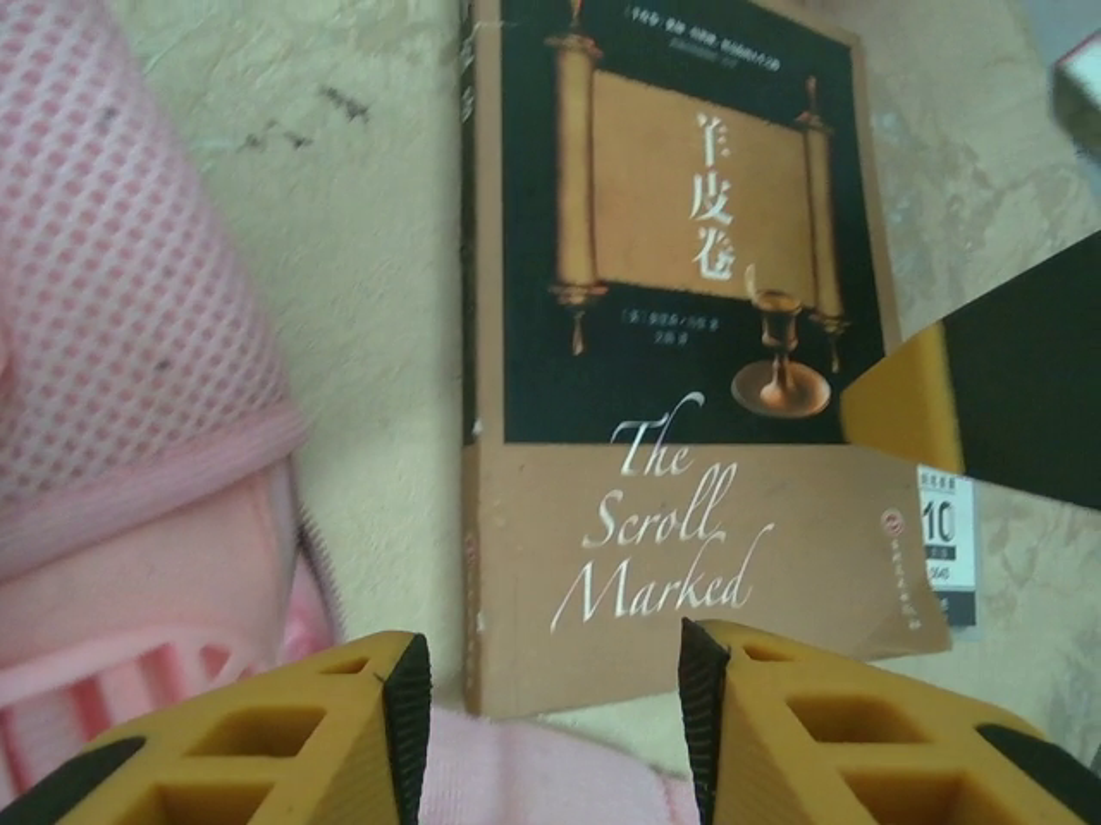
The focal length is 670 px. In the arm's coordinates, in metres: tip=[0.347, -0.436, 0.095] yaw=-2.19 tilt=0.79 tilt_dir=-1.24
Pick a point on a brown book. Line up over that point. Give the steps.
Brown book: at (678, 299)
Going straight down, the gripper lands at: (393, 599)
Error right in the picture ≈ 0.071 m
Error up in the picture ≈ 0.078 m
Picture right, in the arm's axes = (cos(yaw), sin(yaw)) = (cos(-2.19), sin(-2.19)) = (-0.580, -0.814)
Picture up, in the arm's axes = (-sin(yaw), cos(yaw)) = (0.814, -0.580)
Move = error right * picture right + error up * picture up = 0.071 * (-0.580, -0.814) + 0.078 * (0.814, -0.580) = (0.022, -0.103) m
Target = tip + move = (0.347, -0.436) + (0.022, -0.103) = (0.369, -0.539) m
Length of the move = sqrt(0.022^2 + (-0.103)^2) = 0.105 m
Lined up before the move (within 0.02 m)? 0.105 >= 0.02, so no
